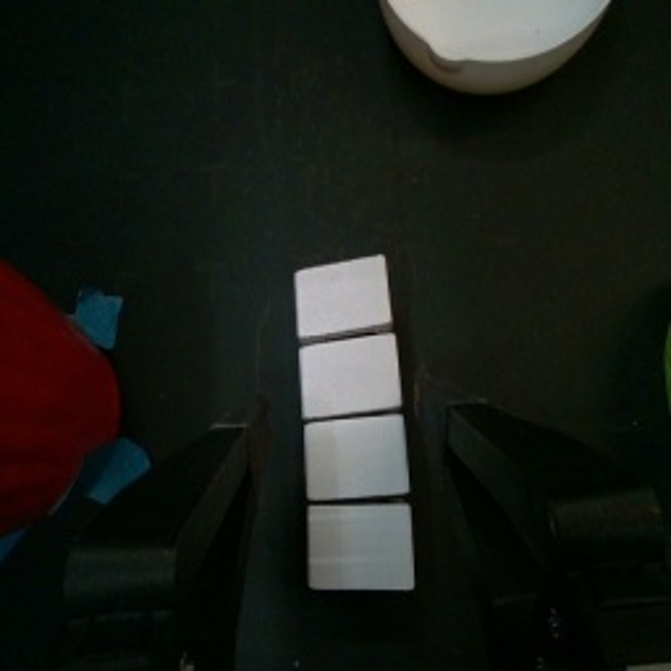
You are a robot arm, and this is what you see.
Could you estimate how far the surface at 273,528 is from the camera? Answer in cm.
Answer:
I'd estimate 19.0 cm.
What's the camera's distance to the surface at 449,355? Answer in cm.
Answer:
Approximately 19.7 cm.
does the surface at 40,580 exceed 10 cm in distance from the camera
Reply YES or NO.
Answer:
YES.
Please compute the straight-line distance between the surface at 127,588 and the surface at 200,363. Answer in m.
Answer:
I get 0.147 m.
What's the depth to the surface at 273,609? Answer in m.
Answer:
It's about 0.183 m away.
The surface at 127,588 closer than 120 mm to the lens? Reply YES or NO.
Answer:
YES.
